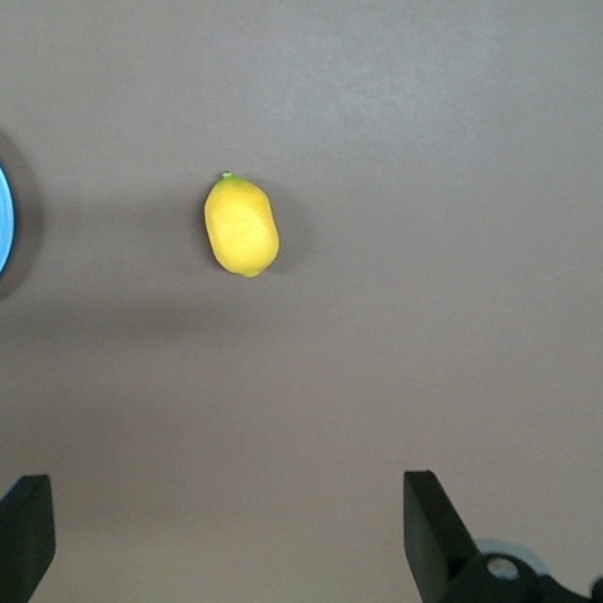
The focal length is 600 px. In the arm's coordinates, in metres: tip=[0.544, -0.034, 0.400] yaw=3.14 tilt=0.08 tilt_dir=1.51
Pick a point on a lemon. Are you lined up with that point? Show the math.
Lemon: at (242, 233)
Going straight down, the gripper lands at: (253, 252)
Gap right in the image ≈ -0.009 m
Gap up in the image ≈ 0.017 m
Image right, in the arm's axes = (cos(yaw), sin(yaw)) = (cos(3.14), sin(3.14)) = (-1.000, 0.002)
Image up, in the arm's axes = (-sin(yaw), cos(yaw)) = (-0.002, -1.000)
Move = gap right · image right + gap up · image up = -0.009 · (-1.000, 0.002) + 0.017 · (-0.002, -1.000) = (0.009, -0.017) m
New position = tip + move = (0.544, -0.034) + (0.009, -0.017) = (0.553, -0.051) m
Length of the move = √(0.009² + (-0.017)²) = 0.019 m
Lined up (within 0.02 m)? 0.019 < 0.02, so yes
